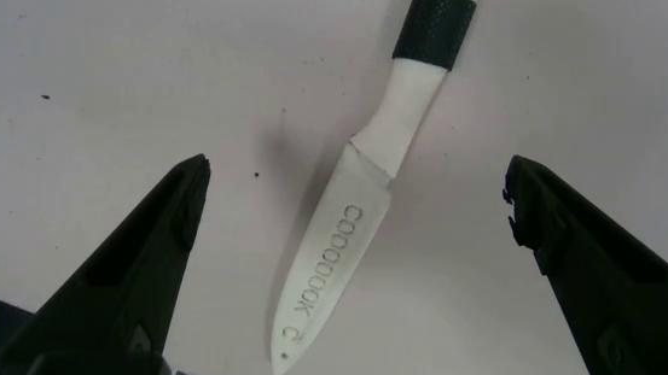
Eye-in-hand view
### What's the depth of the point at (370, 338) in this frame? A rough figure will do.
0.20 m

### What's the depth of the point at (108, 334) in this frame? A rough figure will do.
0.06 m

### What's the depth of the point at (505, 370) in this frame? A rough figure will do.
0.21 m

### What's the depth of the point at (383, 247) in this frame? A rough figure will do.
0.19 m

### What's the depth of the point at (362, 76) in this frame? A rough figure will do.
0.17 m

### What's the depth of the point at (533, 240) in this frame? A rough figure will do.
0.11 m

